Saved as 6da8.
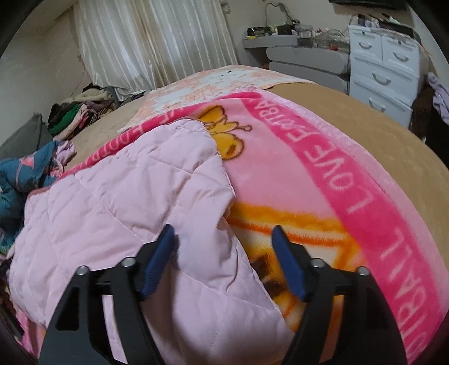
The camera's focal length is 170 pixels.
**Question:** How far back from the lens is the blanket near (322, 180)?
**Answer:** Approximately 0.193 meters

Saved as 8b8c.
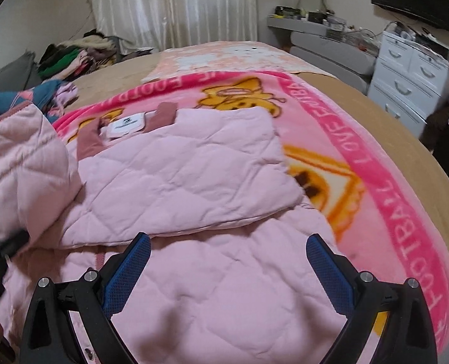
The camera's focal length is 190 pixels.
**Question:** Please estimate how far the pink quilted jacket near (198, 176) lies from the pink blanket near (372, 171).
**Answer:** Approximately 0.292 meters

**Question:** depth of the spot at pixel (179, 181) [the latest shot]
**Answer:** Approximately 0.212 meters

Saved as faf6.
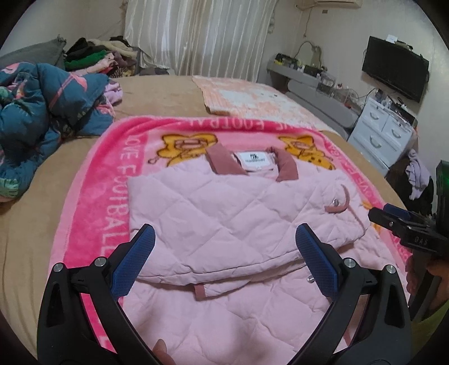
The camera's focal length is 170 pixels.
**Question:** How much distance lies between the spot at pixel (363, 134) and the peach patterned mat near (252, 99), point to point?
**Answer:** Approximately 1.110 meters

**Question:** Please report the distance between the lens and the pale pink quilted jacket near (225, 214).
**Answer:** Approximately 0.240 meters

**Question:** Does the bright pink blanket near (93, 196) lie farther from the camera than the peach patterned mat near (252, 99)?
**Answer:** No

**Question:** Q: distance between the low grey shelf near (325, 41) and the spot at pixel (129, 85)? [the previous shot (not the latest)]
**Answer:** Approximately 1.614 meters

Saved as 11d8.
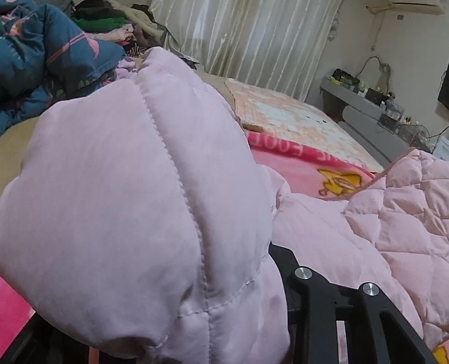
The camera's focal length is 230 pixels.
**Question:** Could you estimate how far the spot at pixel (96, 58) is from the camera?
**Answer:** Approximately 0.537 meters

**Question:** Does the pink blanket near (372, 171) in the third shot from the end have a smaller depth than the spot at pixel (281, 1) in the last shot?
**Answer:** Yes

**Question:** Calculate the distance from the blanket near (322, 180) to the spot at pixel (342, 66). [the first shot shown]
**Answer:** Approximately 1.221 meters

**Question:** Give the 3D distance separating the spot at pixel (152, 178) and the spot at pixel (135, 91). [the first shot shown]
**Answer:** Approximately 2.611 meters

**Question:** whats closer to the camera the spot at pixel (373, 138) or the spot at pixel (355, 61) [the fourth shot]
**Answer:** The spot at pixel (373, 138)

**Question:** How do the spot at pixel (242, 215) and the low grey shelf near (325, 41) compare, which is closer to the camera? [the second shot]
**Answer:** The spot at pixel (242, 215)

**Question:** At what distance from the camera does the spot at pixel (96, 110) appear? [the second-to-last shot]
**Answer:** Approximately 0.497 meters

